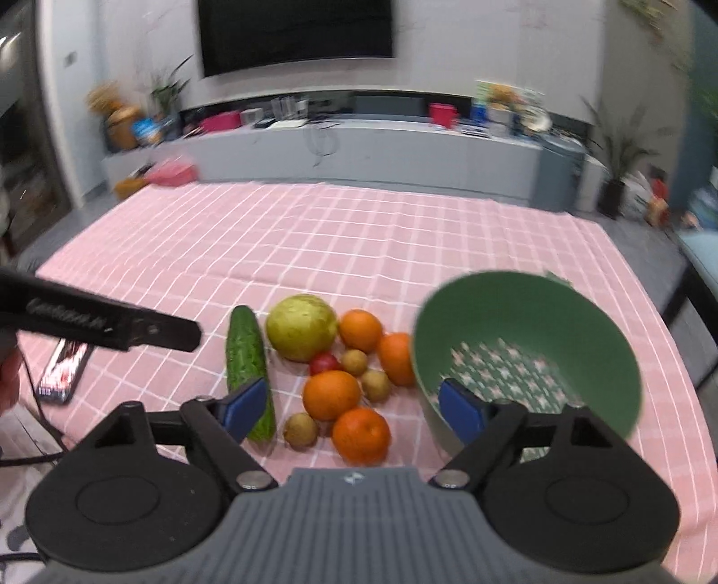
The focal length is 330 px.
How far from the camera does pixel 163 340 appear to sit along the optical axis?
0.430ft

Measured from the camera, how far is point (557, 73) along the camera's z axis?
1.203 metres

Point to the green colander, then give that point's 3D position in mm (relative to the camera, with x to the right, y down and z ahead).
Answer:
[529, 355], at (164, 49, 286)

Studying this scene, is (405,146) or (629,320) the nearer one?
(629,320)

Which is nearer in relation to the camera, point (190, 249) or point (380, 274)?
point (380, 274)

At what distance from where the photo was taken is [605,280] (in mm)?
389

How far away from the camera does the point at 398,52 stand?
4.468ft

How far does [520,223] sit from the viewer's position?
51.0cm

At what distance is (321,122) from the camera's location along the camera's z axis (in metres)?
1.579

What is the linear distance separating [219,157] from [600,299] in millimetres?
1935

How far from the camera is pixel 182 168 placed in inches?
66.85

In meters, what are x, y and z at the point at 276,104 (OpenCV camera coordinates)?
(-0.440, -1.117, 1.625)

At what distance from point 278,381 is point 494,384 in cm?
18.8

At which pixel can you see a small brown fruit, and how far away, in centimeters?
(301, 430), 23.3 centimeters

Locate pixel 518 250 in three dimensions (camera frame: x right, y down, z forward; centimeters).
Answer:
(23.6, -7.7, 44.4)

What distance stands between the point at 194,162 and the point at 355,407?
2.033 metres

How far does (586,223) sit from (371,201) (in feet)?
1.367

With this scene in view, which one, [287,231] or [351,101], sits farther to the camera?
[351,101]

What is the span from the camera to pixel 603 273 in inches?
15.81
